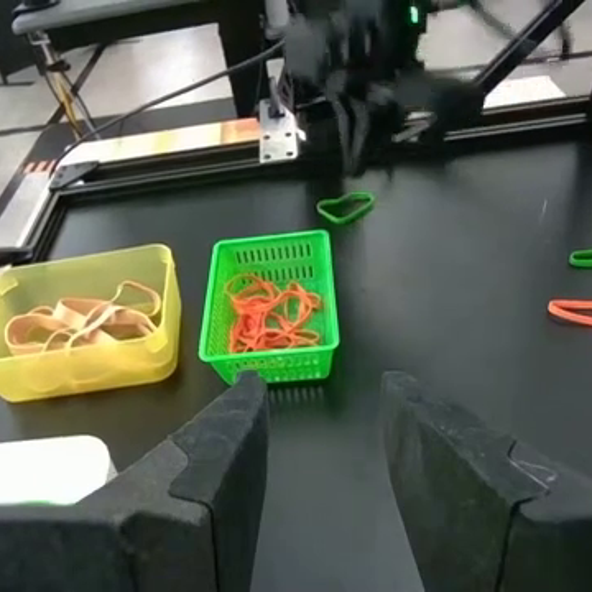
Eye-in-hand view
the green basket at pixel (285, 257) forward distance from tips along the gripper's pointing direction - 0.424 meters.
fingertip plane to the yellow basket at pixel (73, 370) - 0.319 meters.
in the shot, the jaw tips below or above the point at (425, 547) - Above.
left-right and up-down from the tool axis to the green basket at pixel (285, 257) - 0.004 meters to the left; 0.087 meters down.
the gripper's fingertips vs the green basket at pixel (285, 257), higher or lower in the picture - Lower.
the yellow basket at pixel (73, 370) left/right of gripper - Left.
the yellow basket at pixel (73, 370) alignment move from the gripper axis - 0.190 meters to the left; 0.161 meters down.
